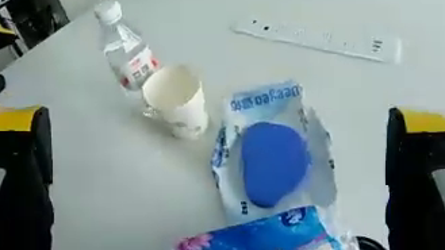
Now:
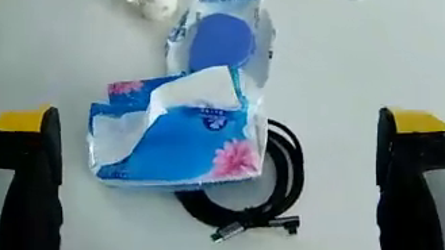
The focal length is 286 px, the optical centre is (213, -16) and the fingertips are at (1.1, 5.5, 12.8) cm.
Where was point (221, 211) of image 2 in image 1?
out of view
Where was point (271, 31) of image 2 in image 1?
[324, 135]
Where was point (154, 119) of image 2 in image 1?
out of view
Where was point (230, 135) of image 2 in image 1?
out of view
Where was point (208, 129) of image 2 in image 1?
out of view
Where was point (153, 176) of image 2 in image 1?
out of view
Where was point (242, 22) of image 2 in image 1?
[289, 129]
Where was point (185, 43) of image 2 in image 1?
[234, 168]
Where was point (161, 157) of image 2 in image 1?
out of view
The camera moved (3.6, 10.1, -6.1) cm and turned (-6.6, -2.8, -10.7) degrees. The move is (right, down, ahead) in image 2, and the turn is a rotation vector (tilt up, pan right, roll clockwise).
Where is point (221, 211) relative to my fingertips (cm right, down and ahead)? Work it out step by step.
Same point in image 1: out of view, so can't triangulate
Estimated depth ≈ 17.3 cm
Right of the camera ≈ 0.6 cm
Down from the camera ≈ 17.9 cm
Offset = (right, down, depth) − fingertips = (0.6, 17.9, 17.3) − (1.1, 5.5, 12.8) = (-0.5, 12.4, 4.5) cm
If I closed now, would that point be between the fingertips? no
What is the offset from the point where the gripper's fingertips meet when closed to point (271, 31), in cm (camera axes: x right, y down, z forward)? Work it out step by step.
Same point in image 1: (324, 135)
Lens distortion: too large to triangulate
Estimated depth ≈ 34.4 cm
Right of the camera ≈ 7.1 cm
Down from the camera ≈ 5.8 cm
Offset = (right, down, depth) − fingertips = (7.1, 5.8, 34.4) − (1.1, 5.5, 12.8) = (6.0, 0.3, 21.6) cm
If I closed now, would that point be between the fingertips? no
